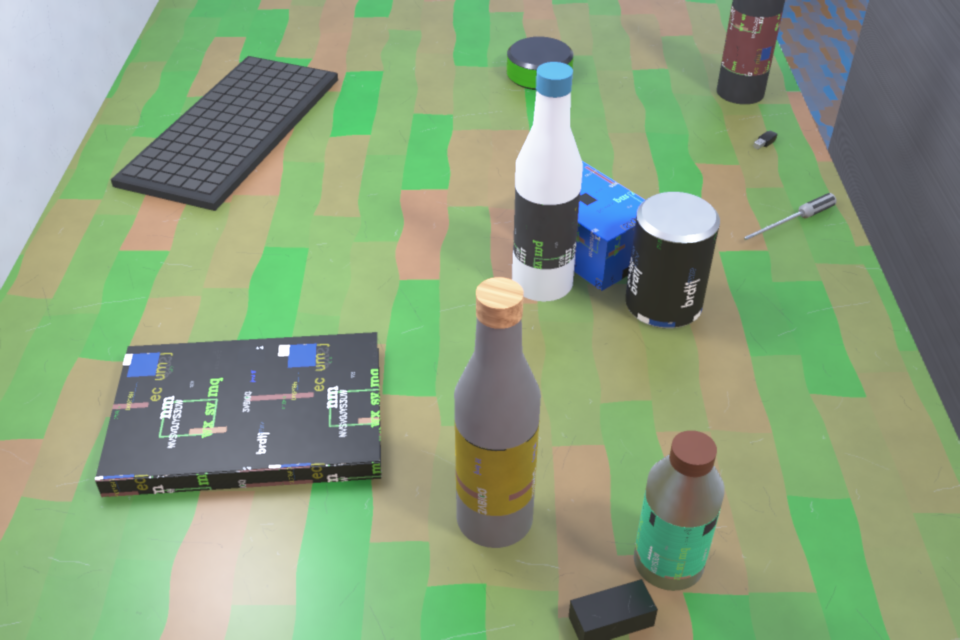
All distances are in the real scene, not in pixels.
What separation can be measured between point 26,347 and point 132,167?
0.272m

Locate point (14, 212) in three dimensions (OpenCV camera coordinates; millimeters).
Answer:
(-470, -109, 1017)

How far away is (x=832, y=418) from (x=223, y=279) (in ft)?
1.927

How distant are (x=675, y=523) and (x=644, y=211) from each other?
0.319 metres

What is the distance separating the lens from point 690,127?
1.213 m

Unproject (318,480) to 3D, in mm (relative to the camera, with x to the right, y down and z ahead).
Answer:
(-130, 129, 811)

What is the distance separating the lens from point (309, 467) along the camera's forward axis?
799 millimetres

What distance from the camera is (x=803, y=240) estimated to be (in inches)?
41.35

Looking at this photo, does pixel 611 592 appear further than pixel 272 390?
No

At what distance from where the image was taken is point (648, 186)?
1122 millimetres

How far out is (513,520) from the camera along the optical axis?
2.457 ft

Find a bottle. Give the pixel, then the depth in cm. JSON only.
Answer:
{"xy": [547, 192], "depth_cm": 89.2}

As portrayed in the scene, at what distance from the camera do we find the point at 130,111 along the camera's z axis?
4.054 ft

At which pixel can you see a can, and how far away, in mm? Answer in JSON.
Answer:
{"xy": [534, 56], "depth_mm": 1270}

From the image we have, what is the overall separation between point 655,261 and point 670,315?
0.205 feet

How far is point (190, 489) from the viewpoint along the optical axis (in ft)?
2.639

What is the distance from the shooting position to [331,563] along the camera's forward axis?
0.757 metres

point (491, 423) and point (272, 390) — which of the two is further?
point (272, 390)

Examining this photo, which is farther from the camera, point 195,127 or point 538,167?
point 195,127
